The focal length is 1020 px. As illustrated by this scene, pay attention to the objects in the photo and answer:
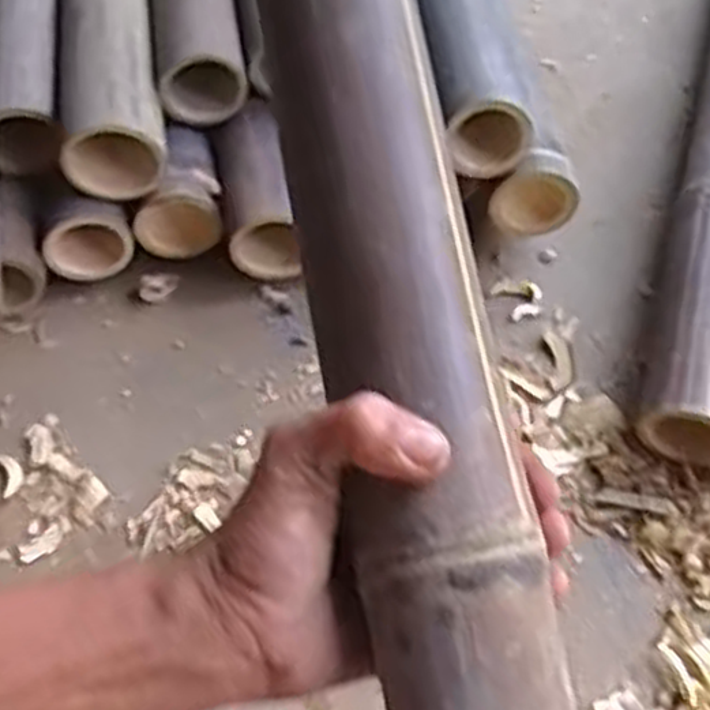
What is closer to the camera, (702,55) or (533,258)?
(533,258)

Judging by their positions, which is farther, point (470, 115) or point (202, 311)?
point (202, 311)

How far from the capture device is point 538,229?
673 millimetres

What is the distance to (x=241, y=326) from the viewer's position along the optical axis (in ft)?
2.294

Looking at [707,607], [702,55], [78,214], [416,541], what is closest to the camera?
[416,541]

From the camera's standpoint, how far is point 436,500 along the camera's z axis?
313mm

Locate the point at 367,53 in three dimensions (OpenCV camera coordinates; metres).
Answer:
(0.004, -0.103, 0.342)

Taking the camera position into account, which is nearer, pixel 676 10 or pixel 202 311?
pixel 202 311

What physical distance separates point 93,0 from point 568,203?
1.201ft

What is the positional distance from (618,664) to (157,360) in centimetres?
34.5

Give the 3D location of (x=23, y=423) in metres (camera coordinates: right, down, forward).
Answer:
(-0.212, 0.043, 0.676)

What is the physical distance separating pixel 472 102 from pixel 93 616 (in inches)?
15.47

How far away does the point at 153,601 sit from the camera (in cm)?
32.8

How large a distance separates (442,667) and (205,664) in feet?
0.247

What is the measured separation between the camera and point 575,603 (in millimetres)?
570

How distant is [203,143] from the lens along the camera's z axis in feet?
2.374

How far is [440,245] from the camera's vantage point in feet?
1.103

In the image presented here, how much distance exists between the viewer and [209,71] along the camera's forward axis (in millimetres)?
680

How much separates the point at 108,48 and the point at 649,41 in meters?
0.427

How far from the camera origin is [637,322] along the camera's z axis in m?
0.661

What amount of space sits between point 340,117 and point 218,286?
1.273 ft

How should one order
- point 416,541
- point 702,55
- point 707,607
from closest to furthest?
point 416,541 → point 707,607 → point 702,55

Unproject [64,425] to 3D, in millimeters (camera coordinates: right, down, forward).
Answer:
(-186, 44, 674)
